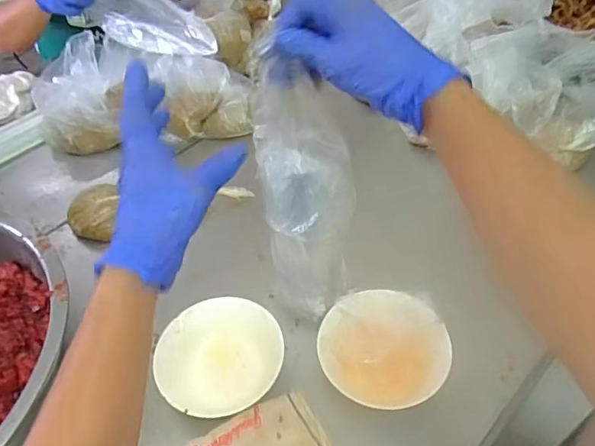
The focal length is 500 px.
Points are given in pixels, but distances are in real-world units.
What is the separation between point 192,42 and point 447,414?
0.74 m

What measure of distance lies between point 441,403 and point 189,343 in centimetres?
30.2

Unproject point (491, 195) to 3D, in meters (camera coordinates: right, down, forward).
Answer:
(0.127, -0.018, 0.330)

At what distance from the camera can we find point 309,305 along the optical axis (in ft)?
2.00

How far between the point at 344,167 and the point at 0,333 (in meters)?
0.43

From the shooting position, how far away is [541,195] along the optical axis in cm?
30.2

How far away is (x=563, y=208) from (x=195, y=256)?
20.21 inches

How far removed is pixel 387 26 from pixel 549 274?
0.20 meters

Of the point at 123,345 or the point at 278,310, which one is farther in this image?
the point at 278,310

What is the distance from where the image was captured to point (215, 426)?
54.2cm

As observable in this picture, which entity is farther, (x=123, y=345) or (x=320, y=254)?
(x=320, y=254)

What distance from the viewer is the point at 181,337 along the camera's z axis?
0.58 meters

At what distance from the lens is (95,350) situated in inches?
12.67

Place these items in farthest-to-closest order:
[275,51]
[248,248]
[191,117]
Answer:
[191,117], [248,248], [275,51]

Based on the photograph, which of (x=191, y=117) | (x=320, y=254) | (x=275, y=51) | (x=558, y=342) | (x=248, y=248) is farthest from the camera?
(x=191, y=117)

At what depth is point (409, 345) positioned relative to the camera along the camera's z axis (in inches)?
21.96

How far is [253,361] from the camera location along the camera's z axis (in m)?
0.60

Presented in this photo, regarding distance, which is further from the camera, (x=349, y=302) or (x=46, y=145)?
(x=46, y=145)

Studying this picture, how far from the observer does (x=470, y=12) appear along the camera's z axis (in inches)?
30.42

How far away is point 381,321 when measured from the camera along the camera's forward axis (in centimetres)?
57.2

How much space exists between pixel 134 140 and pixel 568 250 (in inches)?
11.74

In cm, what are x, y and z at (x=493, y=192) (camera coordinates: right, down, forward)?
(12.8, -2.0, 32.8)

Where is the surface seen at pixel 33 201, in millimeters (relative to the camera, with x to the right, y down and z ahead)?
(-414, -33, 792)
